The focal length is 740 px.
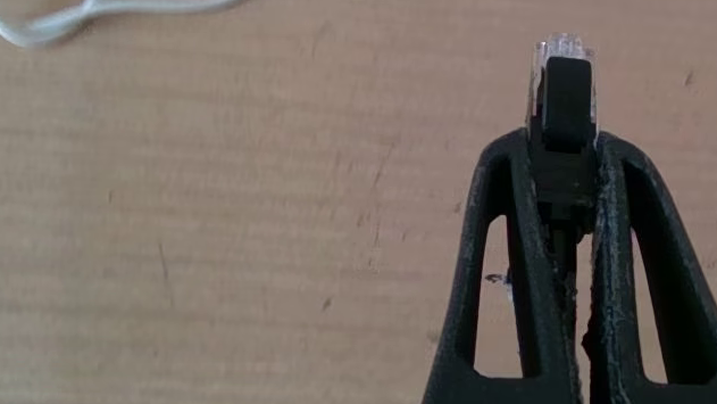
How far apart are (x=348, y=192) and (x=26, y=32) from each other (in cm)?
11.9

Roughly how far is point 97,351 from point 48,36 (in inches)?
4.12

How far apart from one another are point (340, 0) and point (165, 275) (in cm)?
10.6

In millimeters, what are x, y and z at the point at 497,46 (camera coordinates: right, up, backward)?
(47, 53, -247)

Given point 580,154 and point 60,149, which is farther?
point 60,149

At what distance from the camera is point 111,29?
26.3 cm

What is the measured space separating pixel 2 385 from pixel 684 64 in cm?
23.4

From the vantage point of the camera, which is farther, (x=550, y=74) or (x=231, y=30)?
(x=231, y=30)

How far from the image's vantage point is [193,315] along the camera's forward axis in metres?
0.235

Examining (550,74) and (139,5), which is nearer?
(550,74)

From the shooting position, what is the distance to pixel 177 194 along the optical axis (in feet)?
0.807

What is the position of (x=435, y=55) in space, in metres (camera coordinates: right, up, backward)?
(0.026, 0.049, -0.248)

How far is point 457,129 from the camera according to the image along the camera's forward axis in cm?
24.1

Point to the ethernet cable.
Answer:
(561, 93)

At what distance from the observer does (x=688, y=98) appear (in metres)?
0.235

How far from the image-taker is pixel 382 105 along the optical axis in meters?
0.246

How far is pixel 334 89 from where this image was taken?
0.249 metres

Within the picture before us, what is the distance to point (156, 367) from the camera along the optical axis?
232 millimetres
